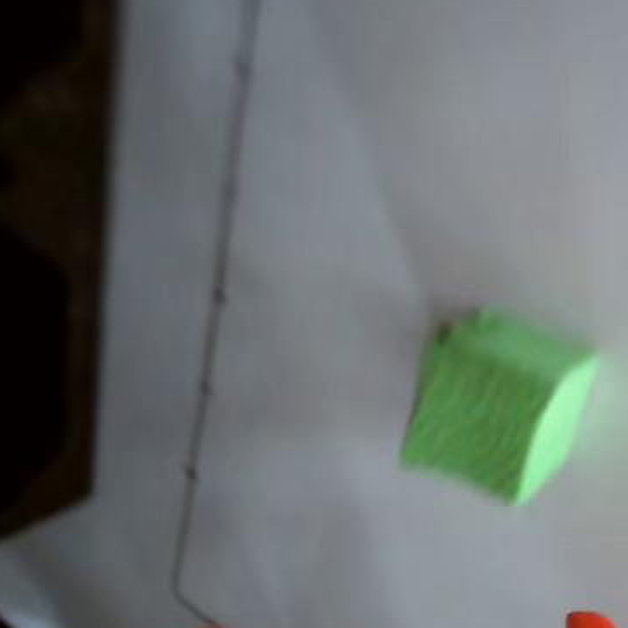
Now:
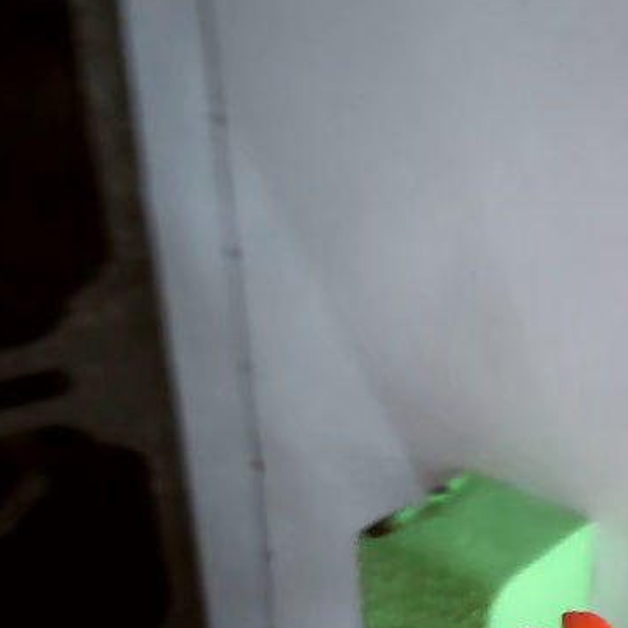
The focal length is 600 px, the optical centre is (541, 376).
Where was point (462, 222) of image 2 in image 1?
[532, 98]
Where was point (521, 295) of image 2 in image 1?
[576, 173]
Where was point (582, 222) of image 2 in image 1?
out of view
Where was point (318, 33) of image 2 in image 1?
out of view
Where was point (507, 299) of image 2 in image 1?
[562, 174]
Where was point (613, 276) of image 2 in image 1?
out of view
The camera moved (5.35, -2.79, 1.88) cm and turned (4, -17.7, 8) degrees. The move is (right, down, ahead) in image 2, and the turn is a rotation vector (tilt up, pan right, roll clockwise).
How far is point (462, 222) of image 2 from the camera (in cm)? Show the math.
Match in image 1: (532, 98)
Lens distortion: small
Without the rotation = (532, 98) rotated by (-4, 17.7, -8) degrees = (683, 130)
Shift in x = 683 - 462 = 221 px
Pixels from centre = 683 - 541 = 142 px
Depth = (focal length * move right - pixels from centre * move ahead) / shift = (600 * 5.35 - 142 * 1.88) / 221 = (3210 - 266.96) / 221 = 2943.04 / 221 = 13.3 cm
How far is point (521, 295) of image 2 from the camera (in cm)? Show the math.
Match in image 1: (576, 173)
Lens distortion: small
Without the rotation = (576, 173) rotated by (-4, 17.7, -8) degrees = (740, 192)
Shift in x = 740 - 521 = 219 px
Pixels from centre = 740 - 541 = 199 px
Depth = (focal length * move right - pixels from centre * move ahead) / shift = (600 * 5.35 - 199 * 1.88) / 219 = (3210 - 374.12) / 219 = 2835.88 / 219 = 12.9 cm
